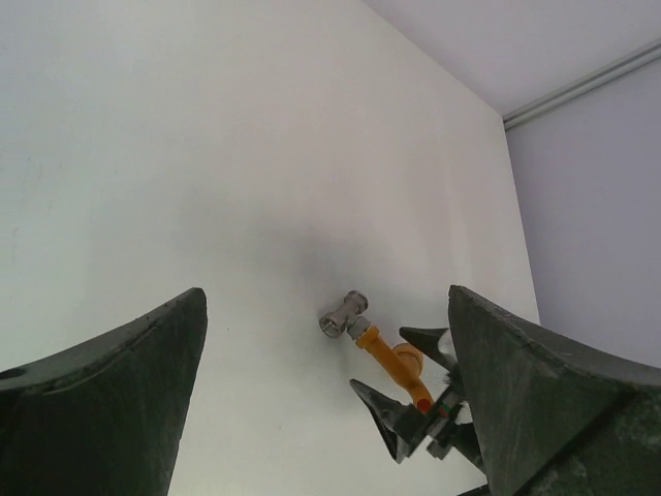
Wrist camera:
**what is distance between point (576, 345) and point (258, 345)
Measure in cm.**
roughly 30 cm

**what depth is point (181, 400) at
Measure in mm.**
roughly 122 mm

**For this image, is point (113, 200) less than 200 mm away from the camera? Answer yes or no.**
no

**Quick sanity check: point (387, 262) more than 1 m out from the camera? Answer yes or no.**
no

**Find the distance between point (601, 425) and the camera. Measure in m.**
roughly 0.07 m

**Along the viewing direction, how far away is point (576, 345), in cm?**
roughly 9 cm

